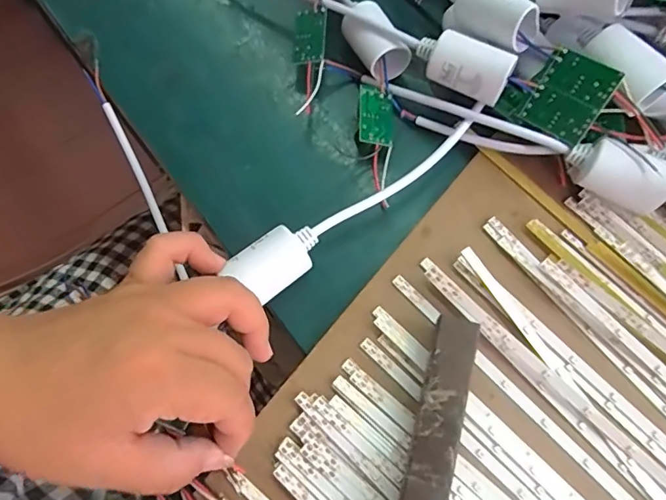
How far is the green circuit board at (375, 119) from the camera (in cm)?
29.7
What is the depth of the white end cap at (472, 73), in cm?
27.4
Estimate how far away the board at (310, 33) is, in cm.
30.8
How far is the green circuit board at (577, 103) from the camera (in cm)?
26.6
